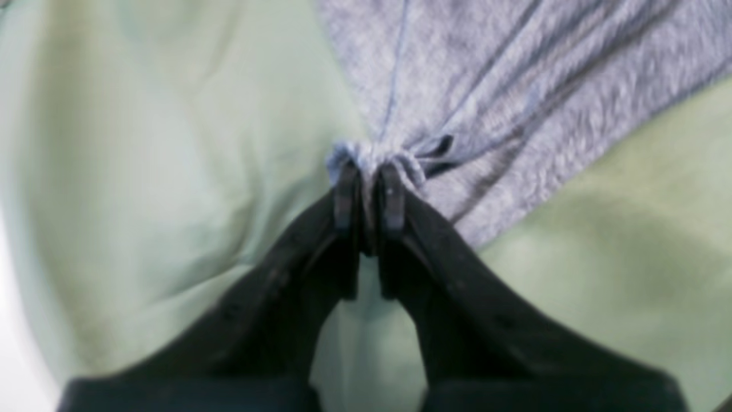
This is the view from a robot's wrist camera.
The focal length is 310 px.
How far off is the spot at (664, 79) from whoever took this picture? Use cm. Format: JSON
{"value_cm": 15.7}
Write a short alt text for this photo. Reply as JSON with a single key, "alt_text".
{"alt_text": "Black gripper fingers pinching a bluish-grey fabric over a pale green cloth"}
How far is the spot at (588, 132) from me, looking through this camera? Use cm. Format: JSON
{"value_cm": 15.8}
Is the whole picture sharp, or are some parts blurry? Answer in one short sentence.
Some parts are blurry, including the left side of the background.
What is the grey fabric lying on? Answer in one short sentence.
The grey fabric is lying on a pale green cloth.
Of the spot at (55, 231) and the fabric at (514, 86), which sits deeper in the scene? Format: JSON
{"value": "spot at (55, 231)"}
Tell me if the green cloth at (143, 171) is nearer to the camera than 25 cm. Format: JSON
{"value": true}
